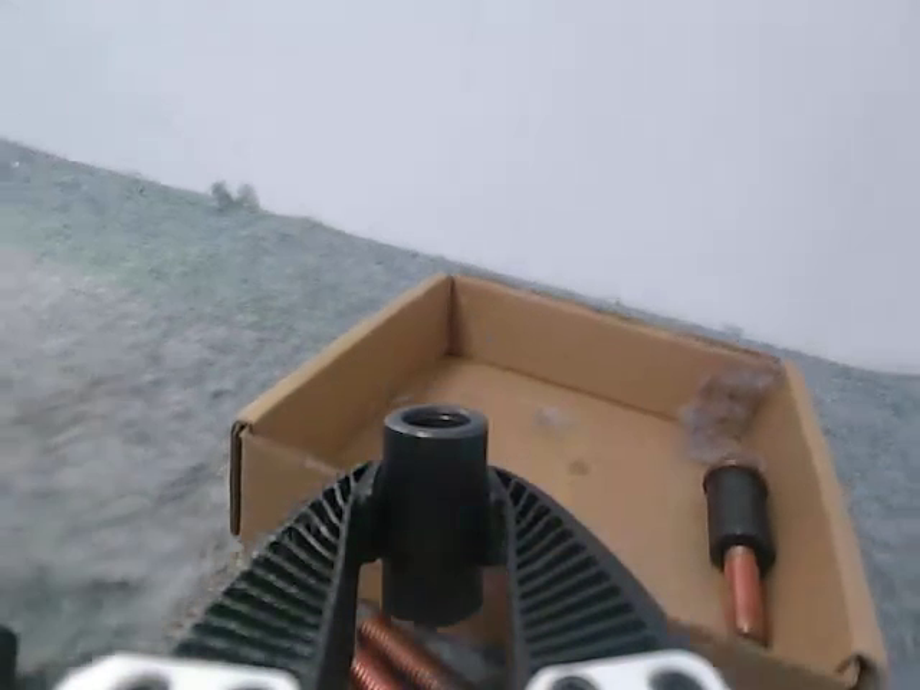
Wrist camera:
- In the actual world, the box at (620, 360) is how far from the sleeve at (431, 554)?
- 8.6 in.
